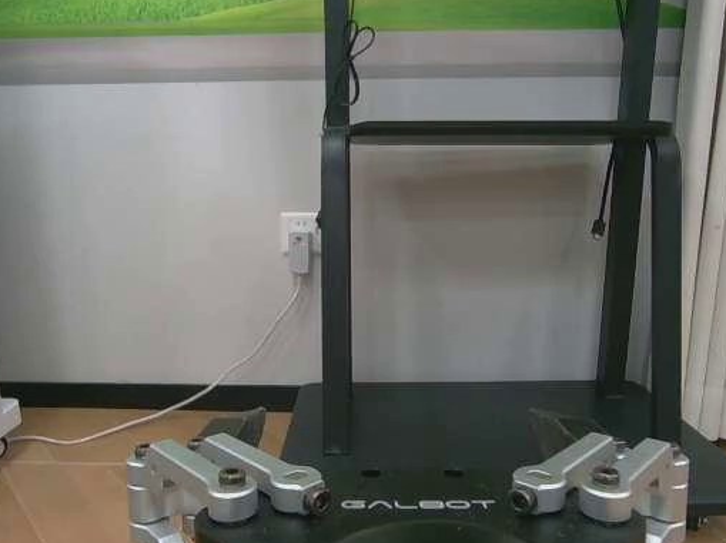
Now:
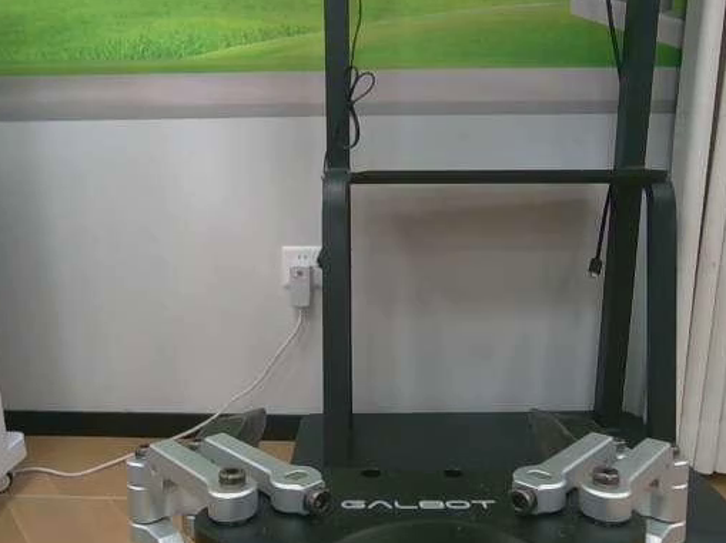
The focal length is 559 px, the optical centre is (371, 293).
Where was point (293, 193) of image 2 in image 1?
[292, 158]
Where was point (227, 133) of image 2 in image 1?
[225, 97]
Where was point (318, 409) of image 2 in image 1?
[317, 379]
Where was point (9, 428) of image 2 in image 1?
[4, 395]
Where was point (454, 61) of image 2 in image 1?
[455, 23]
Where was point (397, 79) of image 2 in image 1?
[397, 41]
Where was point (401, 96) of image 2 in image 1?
[401, 58]
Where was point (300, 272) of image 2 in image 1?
[299, 238]
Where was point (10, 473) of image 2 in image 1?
[5, 439]
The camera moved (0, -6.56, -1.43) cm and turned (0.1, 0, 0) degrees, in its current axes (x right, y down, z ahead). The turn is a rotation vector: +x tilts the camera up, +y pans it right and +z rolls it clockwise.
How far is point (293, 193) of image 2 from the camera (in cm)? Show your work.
Same point in image 1: (292, 158)
Lens distortion: small
Without the rotation = (292, 158) rotated by (-0.1, 0, 0) degrees = (292, 159)
Disparity in y = 159 − 193 = -34 px
Pixels from centre = 159 − 293 = -134 px
Depth = (focal length × move down − pixels from centre × move ahead) ÷ disparity = (559 × (-6.56) − (-134) × (-1.43)) ÷ (-34) = (-3667.04 − 191.62) ÷ (-34) = -3858.66 ÷ (-34) = 113.5 cm
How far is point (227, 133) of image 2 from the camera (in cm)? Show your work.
Same point in image 1: (225, 97)
Lens distortion: small
Without the rotation = (225, 97) rotated by (-0.1, 0, 0) degrees = (225, 98)
Disparity in y = 98 − 133 = -35 px
Pixels from centre = 98 − 293 = -195 px
Depth = (focal length × move down − pixels from centre × move ahead) ÷ disparity = (559 × (-6.56) − (-195) × (-1.43)) ÷ (-35) = (-3667.04 − 278.85) ÷ (-35) = -3945.89 ÷ (-35) = 112.7 cm
